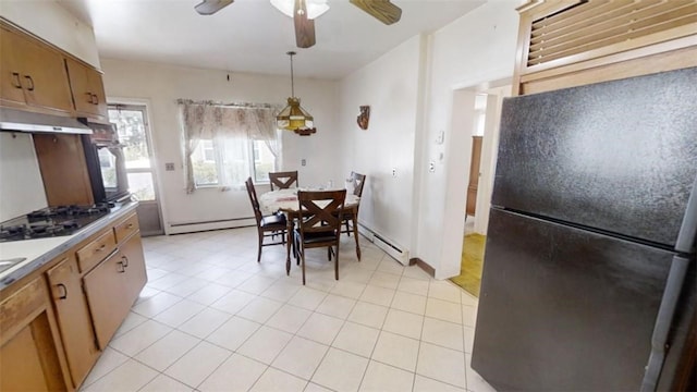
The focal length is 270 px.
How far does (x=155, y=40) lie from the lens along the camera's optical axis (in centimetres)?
292

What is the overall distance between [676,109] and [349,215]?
2.73m

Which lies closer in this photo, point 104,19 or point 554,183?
point 554,183

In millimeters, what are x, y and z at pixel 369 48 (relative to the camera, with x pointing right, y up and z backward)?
(249, 1727, -3176)

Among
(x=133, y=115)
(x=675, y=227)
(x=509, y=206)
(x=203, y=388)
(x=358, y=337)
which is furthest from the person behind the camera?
(x=133, y=115)

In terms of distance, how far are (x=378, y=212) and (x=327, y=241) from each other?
3.94 ft

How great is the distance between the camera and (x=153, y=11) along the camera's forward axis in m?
2.25

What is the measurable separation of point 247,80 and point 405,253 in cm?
357

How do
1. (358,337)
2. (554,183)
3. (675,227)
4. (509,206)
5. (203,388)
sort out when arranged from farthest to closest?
1. (358,337)
2. (203,388)
3. (509,206)
4. (554,183)
5. (675,227)

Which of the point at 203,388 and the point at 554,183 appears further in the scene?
the point at 203,388

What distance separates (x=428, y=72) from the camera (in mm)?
2777

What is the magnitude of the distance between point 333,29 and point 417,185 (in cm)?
178

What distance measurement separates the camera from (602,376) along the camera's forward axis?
1003 millimetres

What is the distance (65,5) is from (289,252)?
2702mm

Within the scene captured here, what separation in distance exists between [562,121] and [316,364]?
1.89 meters

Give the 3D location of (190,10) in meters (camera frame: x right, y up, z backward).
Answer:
(-1.32, 1.55, -2.26)

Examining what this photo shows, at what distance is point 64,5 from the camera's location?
210 cm

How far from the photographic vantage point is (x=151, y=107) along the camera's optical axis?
3.87 metres

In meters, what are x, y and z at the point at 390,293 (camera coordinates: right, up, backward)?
(0.40, -0.94, -2.61)

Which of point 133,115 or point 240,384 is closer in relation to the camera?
point 240,384

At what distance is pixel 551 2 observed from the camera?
118cm

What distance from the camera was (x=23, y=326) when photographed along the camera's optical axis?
4.00ft

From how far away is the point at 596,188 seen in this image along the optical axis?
977 mm
